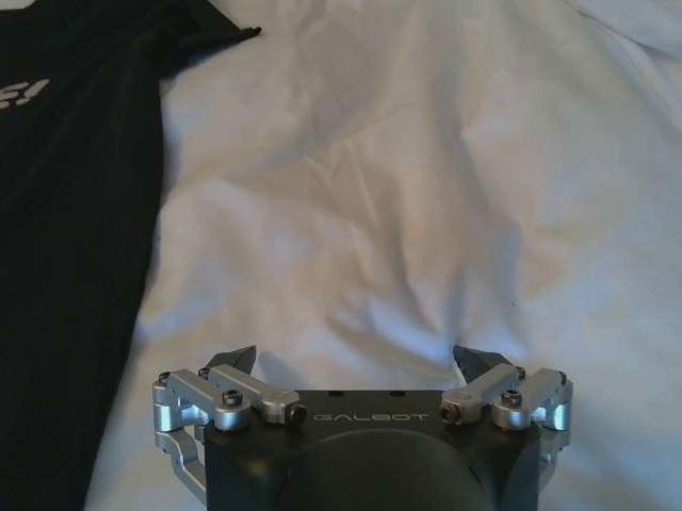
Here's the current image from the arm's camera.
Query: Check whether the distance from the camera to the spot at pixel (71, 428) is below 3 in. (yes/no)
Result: No.
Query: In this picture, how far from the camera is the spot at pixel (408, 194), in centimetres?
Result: Approximately 25.7 cm.
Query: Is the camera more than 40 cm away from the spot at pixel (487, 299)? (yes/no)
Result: No.
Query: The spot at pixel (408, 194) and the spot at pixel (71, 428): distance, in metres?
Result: Approximately 0.218 m.
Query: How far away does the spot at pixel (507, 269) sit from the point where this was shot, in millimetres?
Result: Approximately 237 mm.
